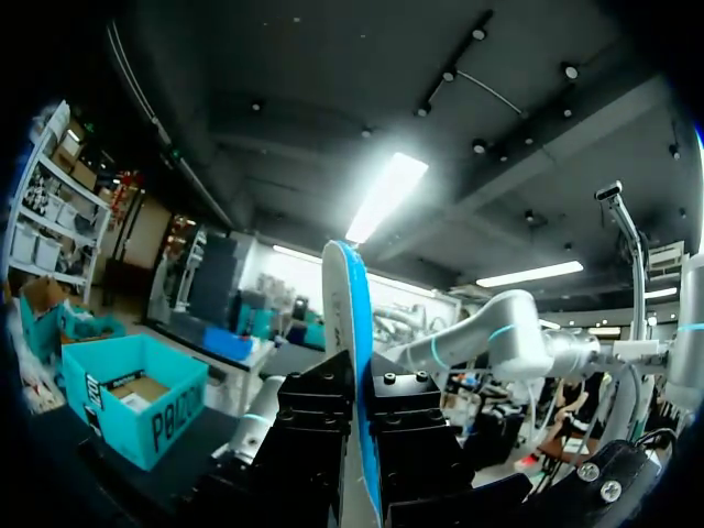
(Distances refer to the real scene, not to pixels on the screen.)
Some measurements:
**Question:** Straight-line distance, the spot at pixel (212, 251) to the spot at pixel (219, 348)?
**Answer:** Best guess: 0.784 metres.

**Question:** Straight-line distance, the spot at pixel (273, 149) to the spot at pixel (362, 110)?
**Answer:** Best guess: 1.294 metres.

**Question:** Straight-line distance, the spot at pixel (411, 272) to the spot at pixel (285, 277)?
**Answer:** Best guess: 2.511 metres.

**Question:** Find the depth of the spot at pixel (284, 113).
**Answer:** Estimated at 1.935 metres.

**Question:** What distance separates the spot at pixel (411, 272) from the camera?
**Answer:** Its depth is about 4.537 metres.

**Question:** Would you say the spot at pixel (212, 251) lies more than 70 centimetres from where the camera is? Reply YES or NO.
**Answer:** YES.

